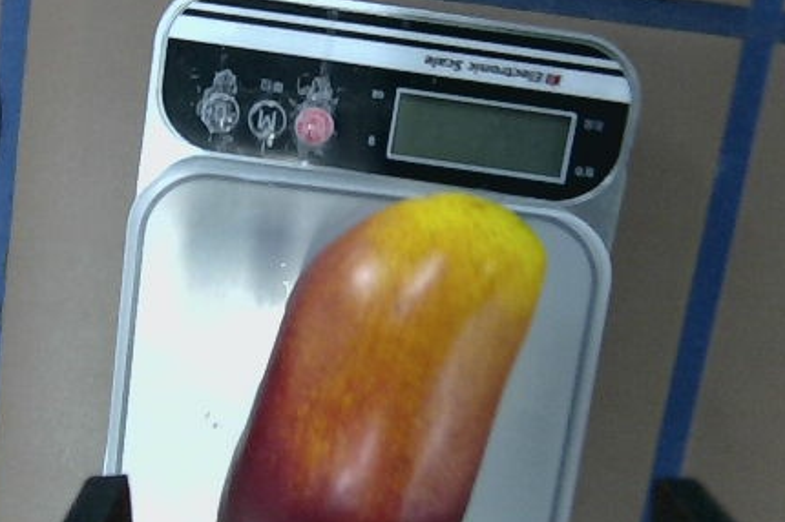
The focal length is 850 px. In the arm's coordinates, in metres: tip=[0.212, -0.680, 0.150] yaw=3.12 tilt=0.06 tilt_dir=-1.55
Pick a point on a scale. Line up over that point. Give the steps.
Scale: pixel (303, 110)
Spot straight below the gripper: (365, 358)
Error right in the image ≈ -0.016 m
Error up in the image ≈ 0.057 m
Image right, in the arm's axes = (cos(yaw), sin(yaw)) = (cos(3.12), sin(3.12)) = (-1.000, 0.022)
Image up, in the arm's axes = (-sin(yaw), cos(yaw)) = (-0.022, -1.000)
Move = error right × image right + error up × image up = -0.016 × (-1.000, 0.022) + 0.057 × (-0.022, -1.000) = (0.015, -0.057) m
Target = tip + move = (0.212, -0.680) + (0.015, -0.057) = (0.227, -0.737) m
Length of the move = √(0.015² + (-0.057)²) = 0.059 m
Lined up before moving (within 0.02 m)? 0.059 ≥ 0.02, so no
